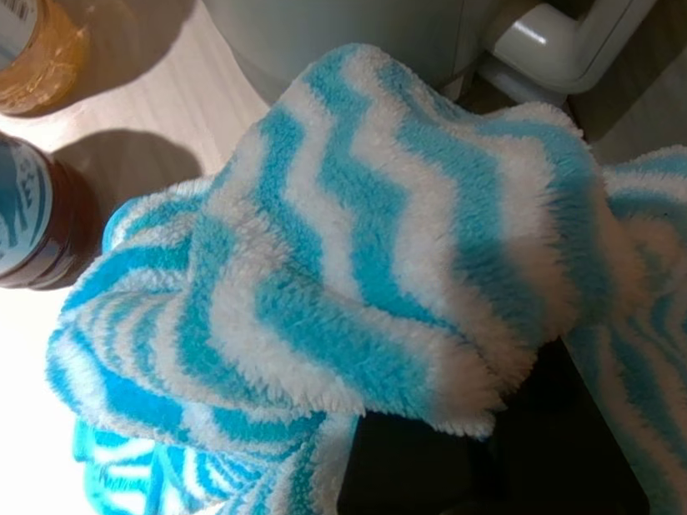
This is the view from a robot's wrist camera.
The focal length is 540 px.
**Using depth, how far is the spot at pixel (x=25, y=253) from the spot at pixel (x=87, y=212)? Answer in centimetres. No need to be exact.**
The distance is about 4 cm.

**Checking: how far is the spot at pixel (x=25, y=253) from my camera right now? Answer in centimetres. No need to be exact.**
It's 24 cm away.

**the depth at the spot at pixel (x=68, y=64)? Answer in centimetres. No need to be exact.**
Roughly 28 cm from the viewpoint.

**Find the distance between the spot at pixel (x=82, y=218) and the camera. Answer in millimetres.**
Its depth is about 262 mm.

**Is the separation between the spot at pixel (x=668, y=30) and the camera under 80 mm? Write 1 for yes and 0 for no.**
0

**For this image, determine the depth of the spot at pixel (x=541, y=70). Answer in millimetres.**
I'd estimate 188 mm.

